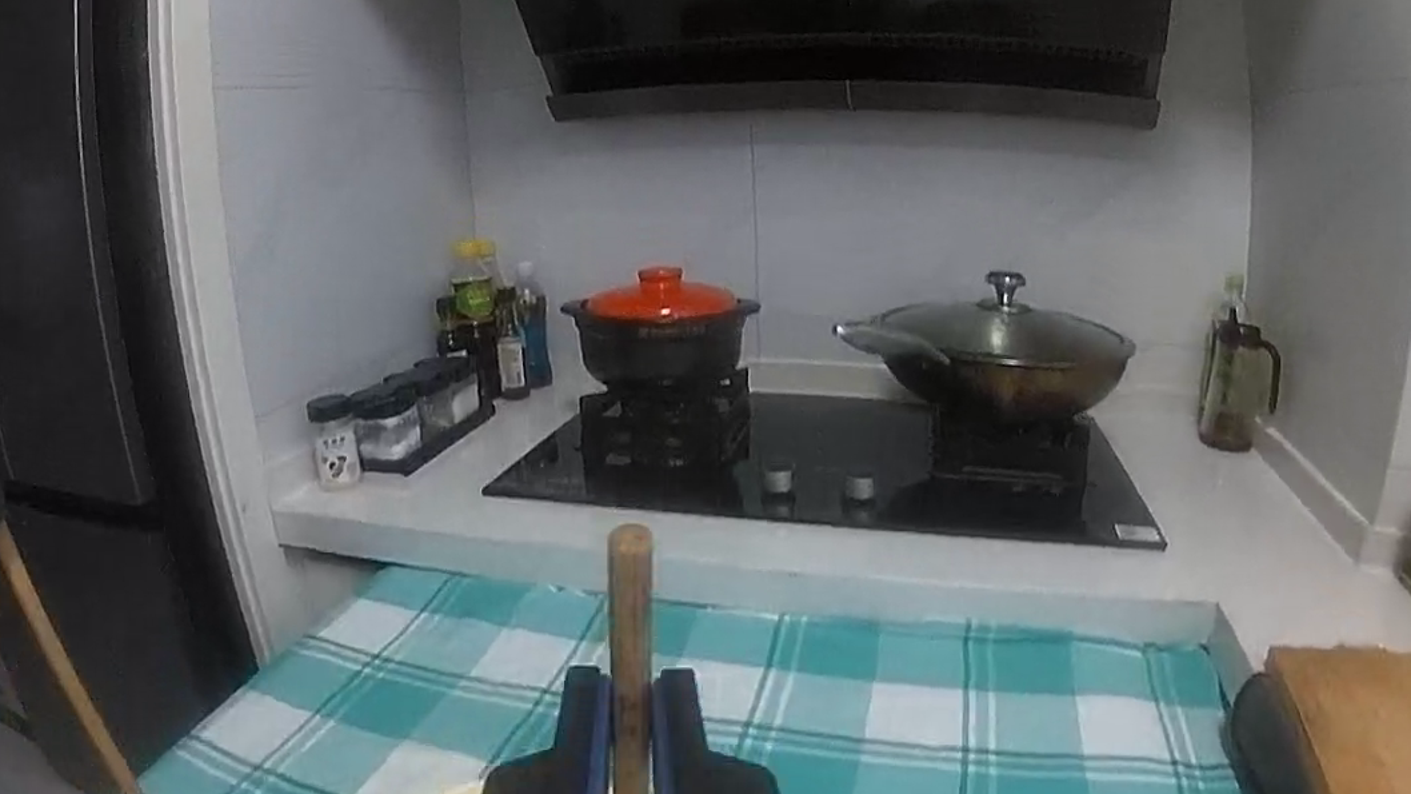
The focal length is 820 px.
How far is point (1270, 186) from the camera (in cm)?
82.2
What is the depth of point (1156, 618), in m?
0.62
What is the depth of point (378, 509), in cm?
91.5
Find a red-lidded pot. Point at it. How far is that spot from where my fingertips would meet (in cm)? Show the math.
Where the fingertips would meet: at (630, 698), depth ≈ 12.9 cm
Red-lidded pot: at (664, 328), depth ≈ 93.9 cm
Ahead = object depth - fingertip depth = 93.9 - 12.9 = 81.0 cm
Right of the fingertips ≈ 4.6 cm
Down from the fingertips ≈ -20.2 cm
Total distance = sqrt(ahead^2 + right^2 + down^2) = sqrt(81.0^2 + 4.6^2 + (-20.2)^2) = 83.6 cm
